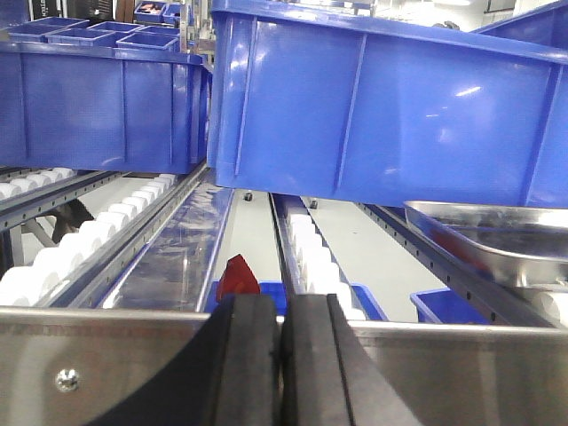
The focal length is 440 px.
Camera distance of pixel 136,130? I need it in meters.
0.638 m from the camera.
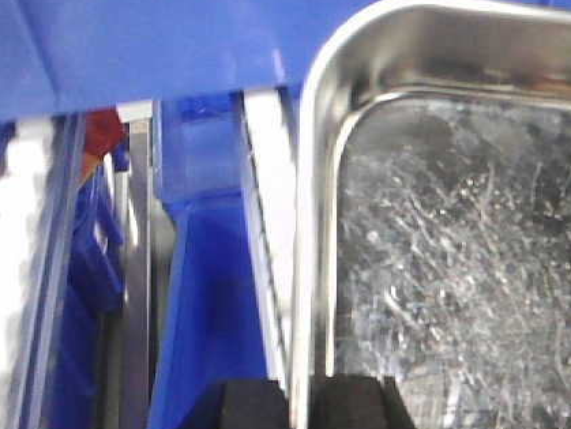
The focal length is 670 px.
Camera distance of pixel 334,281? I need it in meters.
0.162 m from the camera.
